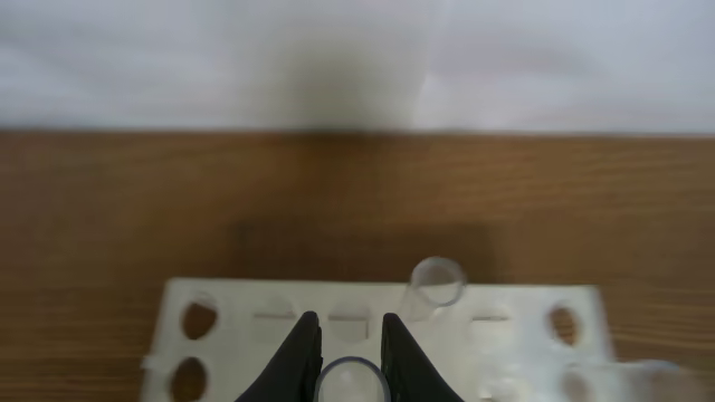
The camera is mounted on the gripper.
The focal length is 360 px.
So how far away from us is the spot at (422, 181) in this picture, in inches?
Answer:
Approximately 11.0 inches
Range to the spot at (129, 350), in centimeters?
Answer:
Approximately 22.5 centimeters
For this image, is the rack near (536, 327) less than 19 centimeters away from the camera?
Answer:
Yes
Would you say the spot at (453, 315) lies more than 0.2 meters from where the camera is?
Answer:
No
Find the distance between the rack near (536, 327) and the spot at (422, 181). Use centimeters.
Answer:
Approximately 14.7 centimeters
